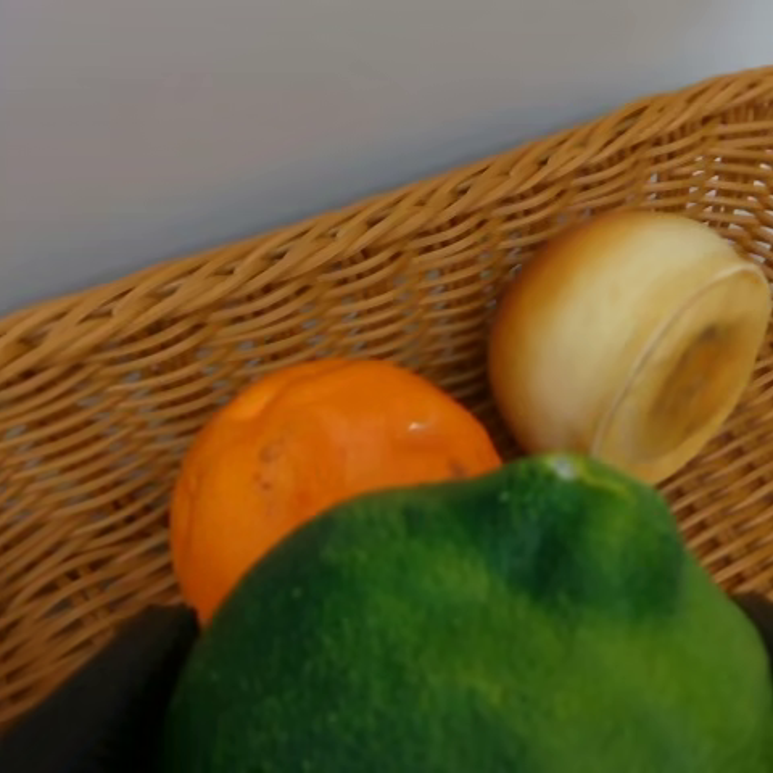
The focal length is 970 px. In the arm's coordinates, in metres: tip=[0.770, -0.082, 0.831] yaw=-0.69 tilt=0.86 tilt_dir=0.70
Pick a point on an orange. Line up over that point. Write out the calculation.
Orange: at (314, 459)
Where the gripper would land: (453, 631)
Error right in the image ≈ -0.014 m
Error up in the image ≈ 0.044 m
Image right, in the arm's axes = (cos(yaw), sin(yaw)) = (cos(-0.69), sin(-0.69)) = (0.771, -0.637)
Image up, in the arm's axes = (-sin(yaw), cos(yaw)) = (0.637, 0.771)
Move = error right · image right + error up · image up = -0.014 · (0.771, -0.637) + 0.044 · (0.637, 0.771) = (0.017, 0.043) m
Target = tip + move = (0.770, -0.082) + (0.017, 0.043) = (0.787, -0.039) m
Distance to move = √(0.017² + 0.043²) = 0.046 m
Lined up already (within 0.02 m)? 0.046 ≥ 0.02, so no
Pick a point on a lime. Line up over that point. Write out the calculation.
Lime: at (483, 646)
Where the gripper would land: (453, 631)
Error right in the image ≈ -0.008 m, after correcting for the viewing angle (in raw pixels, the point is right of the landing spot)
Error up in the image ≈ -0.011 m
Image right, in the arm's axes = (cos(yaw), sin(yaw)) = (cos(-0.69), sin(-0.69)) = (0.771, -0.637)
Image up, in the arm's axes = (-sin(yaw), cos(yaw)) = (0.637, 0.771)
Move = error right · image right + error up · image up = -0.008 · (0.771, -0.637) + (-0.011) · (0.637, 0.771) = (-0.013, -0.003) m
Target = tip + move = (0.770, -0.082) + (-0.013, -0.003) = (0.757, -0.085) m
Distance to move = √((-0.013)² + (-0.003)²) = 0.013 m
Lined up already (within 0.02 m)? 0.013 < 0.02, so yes
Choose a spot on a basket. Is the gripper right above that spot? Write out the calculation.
Basket: at (50, 405)
Where the gripper would land: (453, 631)
Error right in the image ≈ -0.067 m
Error up in the image ≈ 0.060 m
Image right, in the arm's axes = (cos(yaw), sin(yaw)) = (cos(-0.69), sin(-0.69)) = (0.771, -0.637)
Image up, in the arm's axes = (-sin(yaw), cos(yaw)) = (0.637, 0.771)
Move = error right · image right + error up · image up = -0.067 · (0.771, -0.637) + 0.060 · (0.637, 0.771) = (-0.013, 0.089) m
Target = tip + move = (0.770, -0.082) + (-0.013, 0.089) = (0.757, 0.007) m
Distance to move = √((-0.013)² + 0.089²) = 0.090 m
Lined up (within 0.02 m)? 0.090 ≥ 0.02, so no
